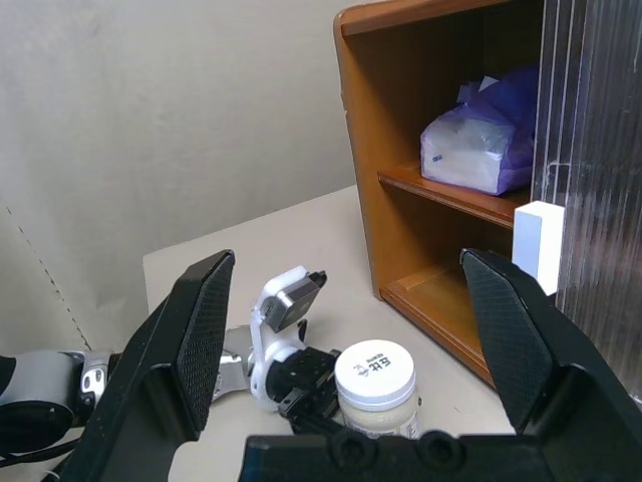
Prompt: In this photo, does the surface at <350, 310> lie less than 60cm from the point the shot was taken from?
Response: yes

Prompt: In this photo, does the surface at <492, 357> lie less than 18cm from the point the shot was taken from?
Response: yes

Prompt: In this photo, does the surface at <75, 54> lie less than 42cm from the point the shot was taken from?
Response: no

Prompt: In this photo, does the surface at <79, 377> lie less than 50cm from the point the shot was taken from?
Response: yes

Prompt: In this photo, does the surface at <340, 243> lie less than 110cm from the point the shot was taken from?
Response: yes

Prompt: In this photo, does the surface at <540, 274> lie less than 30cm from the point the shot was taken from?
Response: yes

